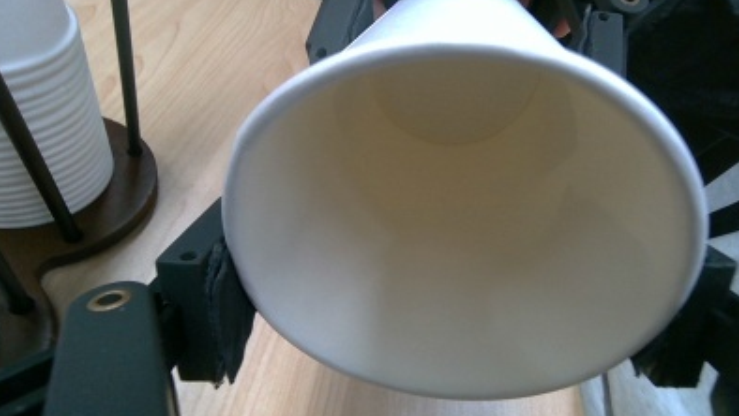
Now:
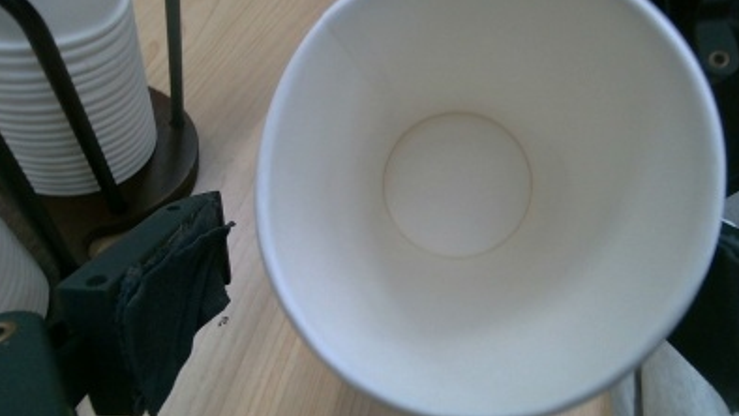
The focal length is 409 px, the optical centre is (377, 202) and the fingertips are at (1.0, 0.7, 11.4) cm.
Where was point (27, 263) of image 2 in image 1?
out of view
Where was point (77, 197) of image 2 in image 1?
[27, 229]
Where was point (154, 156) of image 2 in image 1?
[111, 184]
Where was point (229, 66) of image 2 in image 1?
[188, 96]
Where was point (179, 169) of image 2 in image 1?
[137, 196]
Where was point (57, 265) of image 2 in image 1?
[6, 297]
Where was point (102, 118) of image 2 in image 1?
[52, 146]
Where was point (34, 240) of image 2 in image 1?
out of view
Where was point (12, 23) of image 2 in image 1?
out of view
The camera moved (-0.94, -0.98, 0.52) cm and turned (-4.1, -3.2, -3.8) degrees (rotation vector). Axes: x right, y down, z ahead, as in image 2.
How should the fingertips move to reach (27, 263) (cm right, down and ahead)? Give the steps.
Match in image 1: out of view, so can't triangulate
Depth ≈ 15.7 cm
Right of the camera ≈ -13.6 cm
Down from the camera ≈ 2.4 cm
From the fingertips = (right, down, depth) - fingertips = (-13.6, 2.4, 15.7) - (1.0, 0.7, 11.4) = (-14.6, 1.7, 4.3) cm
Would closing now pinch that exact spot? no
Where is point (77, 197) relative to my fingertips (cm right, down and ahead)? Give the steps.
Match in image 1: (27, 229)
Lens distortion: small
Corrected for the turn = (27, 229) rotated by (4.1, 3.2, 3.8) degrees = (65, 178)
Parallax in y = 178 - 197 = -19 px
Pixels from centre = 178 - 202 = -24 px
Depth = (focal length · move down - pixels from centre · move ahead) / parallax = (409 · (-0.98) - (-24) · 0.52) / (-19) = (-400.82 - (-12.48)) / (-19) = -388.34 / (-19) = 20.4 cm
Right of the camera = (x - centre x) · depth / focal length = (77 - 377) · 20.4 / 409 = -15.0 cm
Down from the camera = (y - centre y) · depth / focal length = (197 - 202) · 20.4 / 409 = -0.2 cm
From the fingertips = (right, down, depth) - fingertips = (-15.0, -0.2, 20.4) - (1.0, 0.7, 11.4) = (-16.0, -0.9, 9.0) cm
Would closing now pinch that exact spot? no
